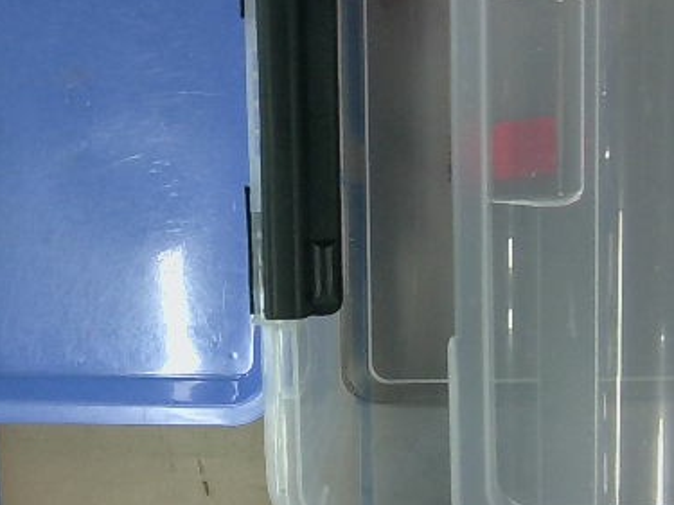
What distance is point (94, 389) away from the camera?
1.686ft

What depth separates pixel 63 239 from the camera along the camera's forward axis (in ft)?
1.687

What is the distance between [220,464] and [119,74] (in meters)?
0.248

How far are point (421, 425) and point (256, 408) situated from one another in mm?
100

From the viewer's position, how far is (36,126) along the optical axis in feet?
1.672

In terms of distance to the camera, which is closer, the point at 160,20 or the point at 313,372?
the point at 313,372

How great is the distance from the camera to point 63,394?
509mm

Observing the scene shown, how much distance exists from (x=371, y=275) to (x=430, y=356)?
0.204ft

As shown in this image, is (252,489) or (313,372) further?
(252,489)

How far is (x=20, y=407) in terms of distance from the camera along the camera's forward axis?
0.503 m

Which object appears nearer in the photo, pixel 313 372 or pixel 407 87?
pixel 313 372

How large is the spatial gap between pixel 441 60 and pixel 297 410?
248 mm

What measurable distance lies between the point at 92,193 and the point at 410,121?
19.8 centimetres

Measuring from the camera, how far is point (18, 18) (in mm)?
506

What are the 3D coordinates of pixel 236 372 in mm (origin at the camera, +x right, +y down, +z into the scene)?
(-63, 75, 518)

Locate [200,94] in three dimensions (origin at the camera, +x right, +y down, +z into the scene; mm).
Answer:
(-82, -95, 505)

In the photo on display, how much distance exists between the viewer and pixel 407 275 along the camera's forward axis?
1.661 feet

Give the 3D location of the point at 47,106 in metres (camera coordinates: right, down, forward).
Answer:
(-0.175, -0.088, 0.509)

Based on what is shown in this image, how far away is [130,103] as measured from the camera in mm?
507

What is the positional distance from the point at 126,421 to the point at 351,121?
8.89 inches

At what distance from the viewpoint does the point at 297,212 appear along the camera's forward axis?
13.19 inches
